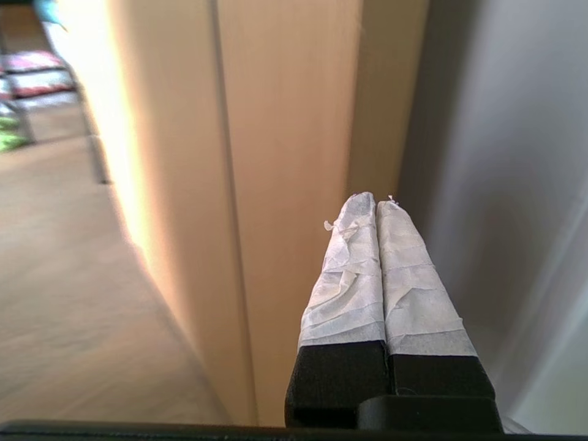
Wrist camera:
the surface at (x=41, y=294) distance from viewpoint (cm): 118.2
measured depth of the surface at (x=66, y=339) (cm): 106.2
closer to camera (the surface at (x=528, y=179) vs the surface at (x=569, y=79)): surface at (x=569, y=79)
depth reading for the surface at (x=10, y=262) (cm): 129.4
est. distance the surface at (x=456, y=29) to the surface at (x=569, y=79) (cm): 12.7
